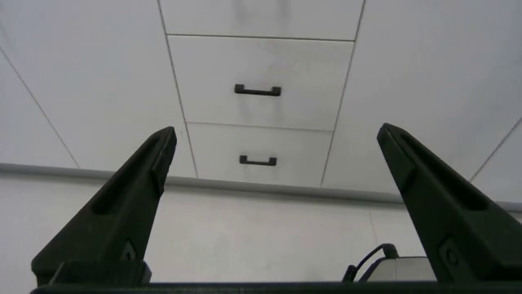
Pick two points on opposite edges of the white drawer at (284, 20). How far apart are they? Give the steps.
Real size ≈ 35.5 cm
Edge pixels: (165, 20), (358, 20)
Size in the image = 358 − 165 = 193 px
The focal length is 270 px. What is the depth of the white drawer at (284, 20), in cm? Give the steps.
Depth = focal length × real size ÷ size in the image = 270 × 35.5 ÷ 193 = 49.7 cm
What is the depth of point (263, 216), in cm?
79.4
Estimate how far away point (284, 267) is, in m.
0.691
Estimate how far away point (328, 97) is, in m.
0.570
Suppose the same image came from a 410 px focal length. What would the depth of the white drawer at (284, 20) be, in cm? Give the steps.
Depth = focal length × real size ÷ size in the image = 410 × 35.5 ÷ 193 = 75.4 cm
